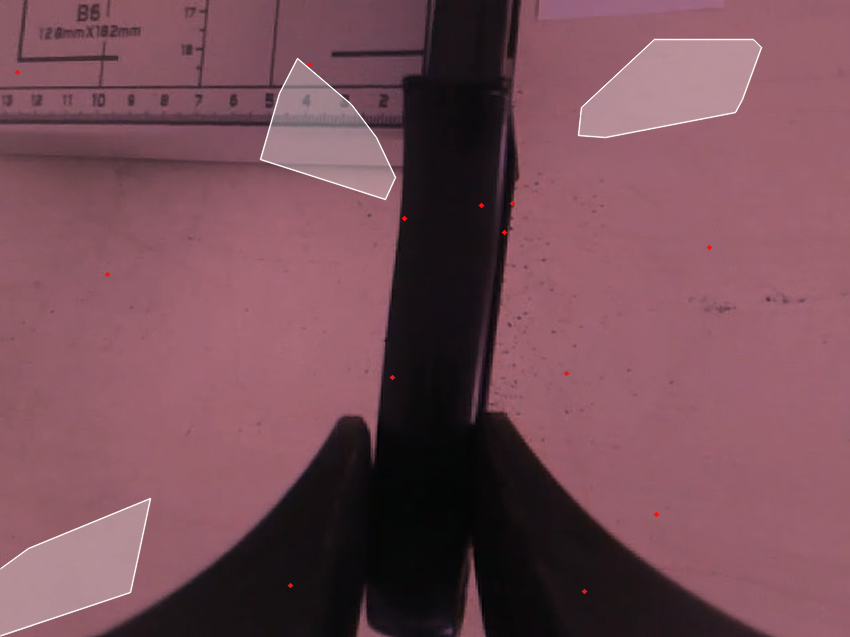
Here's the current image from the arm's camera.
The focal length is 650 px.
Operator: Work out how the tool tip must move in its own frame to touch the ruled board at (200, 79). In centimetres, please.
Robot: left 5.5 / up 6.4 / forward 7.7
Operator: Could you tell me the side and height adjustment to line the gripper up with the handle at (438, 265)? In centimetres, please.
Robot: right 0.3 / up 3.8
